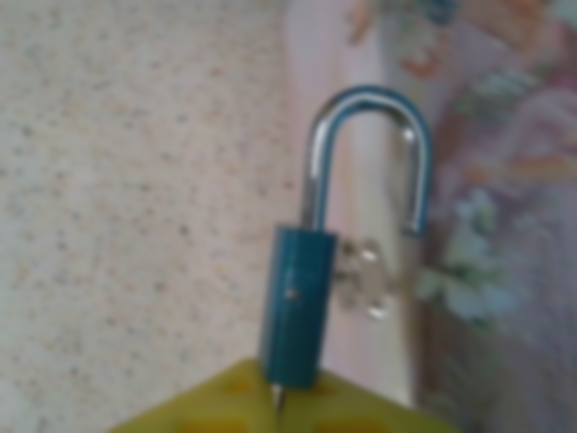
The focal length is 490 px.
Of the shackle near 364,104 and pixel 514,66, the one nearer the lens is the shackle near 364,104.
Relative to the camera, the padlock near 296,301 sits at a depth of 7.7cm.
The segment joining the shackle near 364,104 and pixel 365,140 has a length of 6.2cm.
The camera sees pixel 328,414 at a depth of 7.2cm.
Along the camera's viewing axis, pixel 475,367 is 13.5cm out.
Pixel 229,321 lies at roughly 20.0cm from the camera.
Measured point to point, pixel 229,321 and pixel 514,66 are 13.8cm apart.
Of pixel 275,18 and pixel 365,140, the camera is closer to pixel 365,140.
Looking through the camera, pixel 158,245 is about 19.3cm away.
